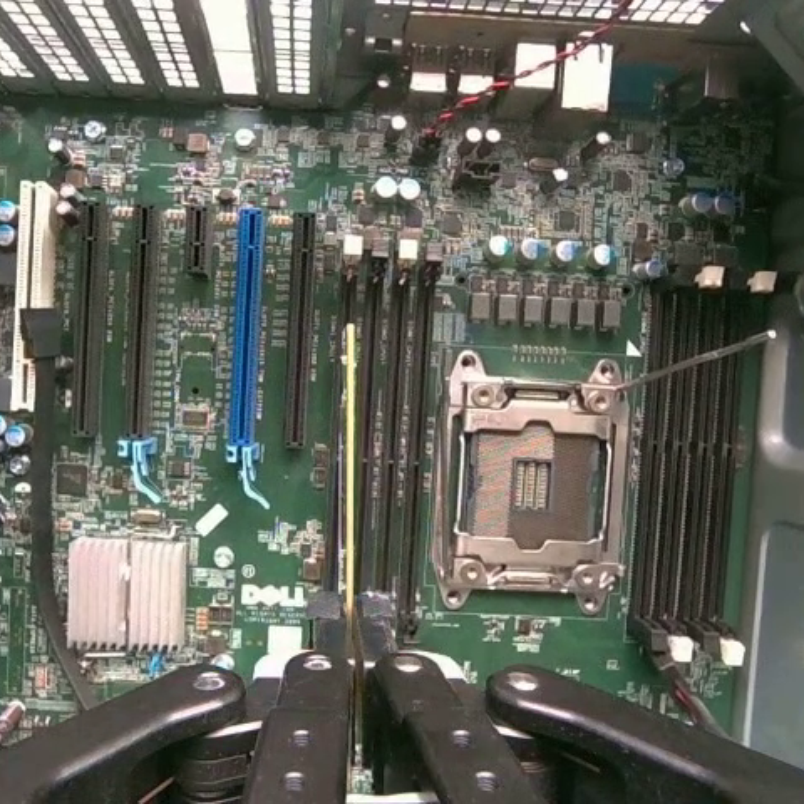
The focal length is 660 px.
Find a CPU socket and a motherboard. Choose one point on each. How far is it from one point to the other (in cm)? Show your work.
CPU socket: at (530, 451), depth: about 26.1 cm
Motherboard: at (210, 250), depth: about 25.5 cm
Offset in the image plane: about 14.8 cm
Depth offset = 26.1 - 25.5 = 0.6 cm
Total distance = sqrt(offset in the image plane^2 + depth offset^2) = sqrt(14.8^2 + 0.6^2) = 14.8 cm
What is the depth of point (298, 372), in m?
0.258
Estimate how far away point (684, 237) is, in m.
0.262
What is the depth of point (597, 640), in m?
0.267
